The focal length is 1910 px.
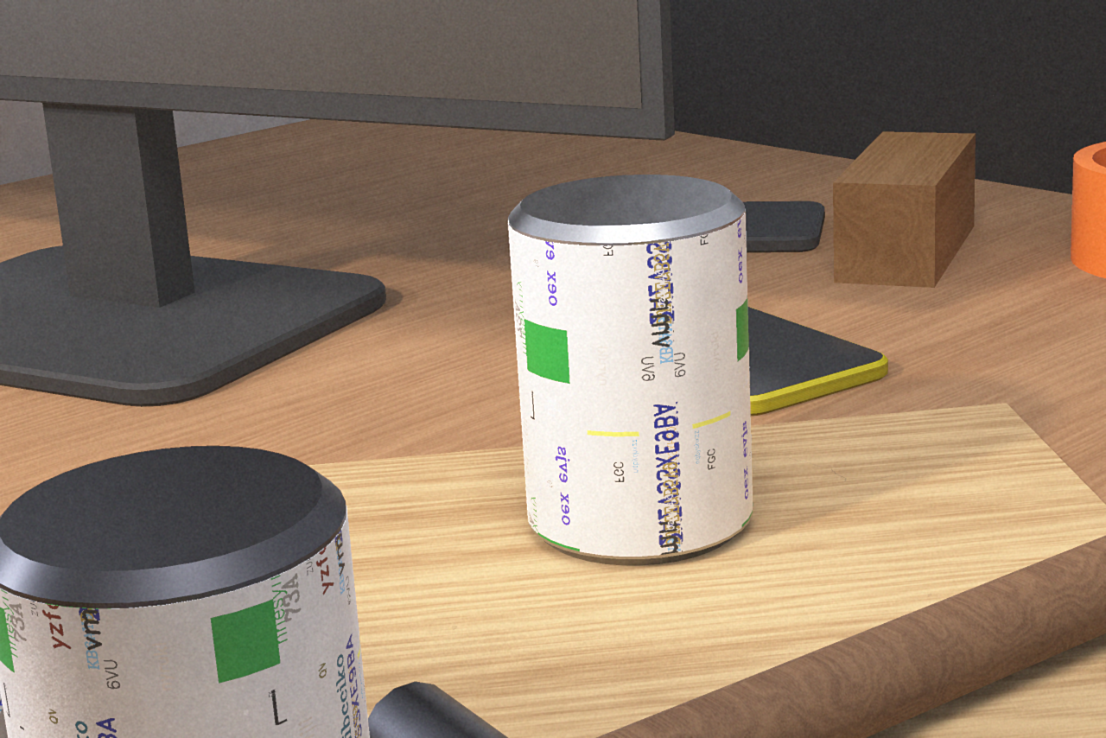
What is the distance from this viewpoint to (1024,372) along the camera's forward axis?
2.473 feet

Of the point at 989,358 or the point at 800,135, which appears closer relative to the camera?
the point at 989,358

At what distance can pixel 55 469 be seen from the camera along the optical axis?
2.340 feet

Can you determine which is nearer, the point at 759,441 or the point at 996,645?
the point at 996,645

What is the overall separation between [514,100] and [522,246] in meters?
0.164

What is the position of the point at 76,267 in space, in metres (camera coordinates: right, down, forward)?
(-0.223, -0.047, 0.893)

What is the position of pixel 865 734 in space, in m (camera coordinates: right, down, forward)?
(0.079, 0.092, 0.483)

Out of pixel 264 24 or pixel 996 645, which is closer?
pixel 996 645

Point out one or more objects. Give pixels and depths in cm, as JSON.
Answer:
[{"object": "block", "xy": [904, 209], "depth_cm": 86.2}]

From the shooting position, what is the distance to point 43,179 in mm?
1198

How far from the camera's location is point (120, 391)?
774 mm

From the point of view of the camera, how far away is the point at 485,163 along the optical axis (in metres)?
1.168

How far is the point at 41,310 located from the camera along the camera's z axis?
88.1 cm

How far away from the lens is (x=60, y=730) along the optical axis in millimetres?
329

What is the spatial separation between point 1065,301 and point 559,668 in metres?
0.391

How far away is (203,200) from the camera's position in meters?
1.119

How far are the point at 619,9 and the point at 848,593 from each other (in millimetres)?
243
